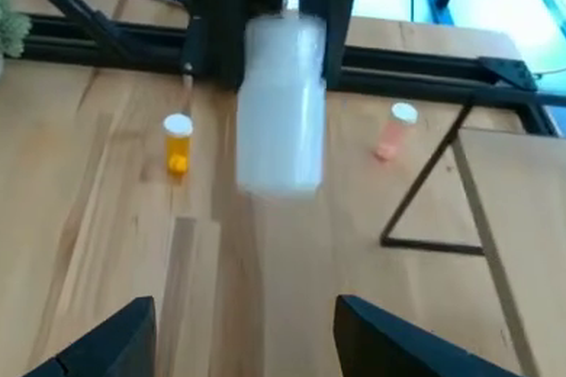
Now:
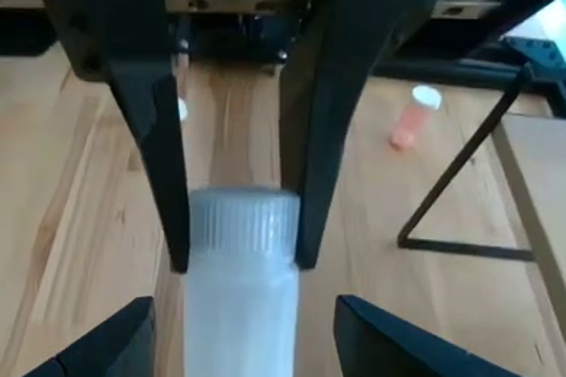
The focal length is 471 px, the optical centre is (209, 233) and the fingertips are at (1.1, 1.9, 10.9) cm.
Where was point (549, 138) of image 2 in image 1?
[497, 148]
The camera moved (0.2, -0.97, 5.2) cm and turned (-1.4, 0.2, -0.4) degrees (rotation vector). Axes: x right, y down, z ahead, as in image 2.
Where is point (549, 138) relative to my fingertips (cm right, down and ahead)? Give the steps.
In image 1: (497, 148)
Lens distortion: small
Corrected for the turn = (497, 148) rotated by (1.4, -0.2, 0.4) degrees = (497, 138)
Disparity in x = 497 - 549 = -52 px
Pixels from centre = 497 - 209 = 288 px
Depth = (focal length * move right - pixels from centre * move ahead) / disparity = (471 * 0.2 - 288 * 5.2) / (-52) = (94.2 - 1497.6) / (-52) = -1403.4 / (-52) = 27.0 cm
Right of the camera ≈ 19.7 cm
Down from the camera ≈ -5.6 cm
Offset = (right, down, depth) - fingertips = (19.7, -5.6, 27.0) - (1.1, 1.9, 10.9) = (18.6, -7.5, 16.1) cm
If I closed now, would that point be between the fingertips? no
